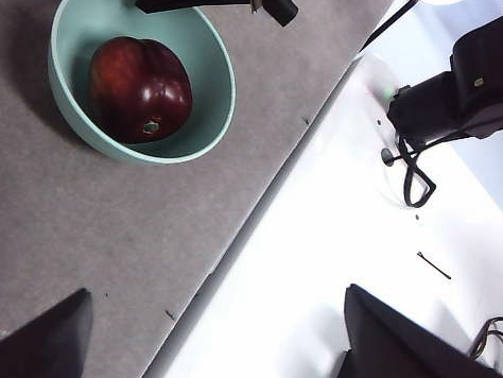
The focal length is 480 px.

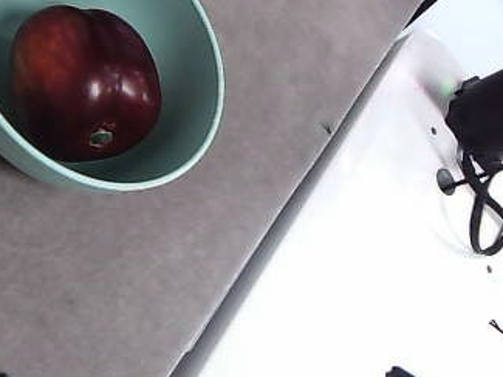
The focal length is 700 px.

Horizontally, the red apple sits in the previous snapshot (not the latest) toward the left.
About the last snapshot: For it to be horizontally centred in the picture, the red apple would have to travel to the right.
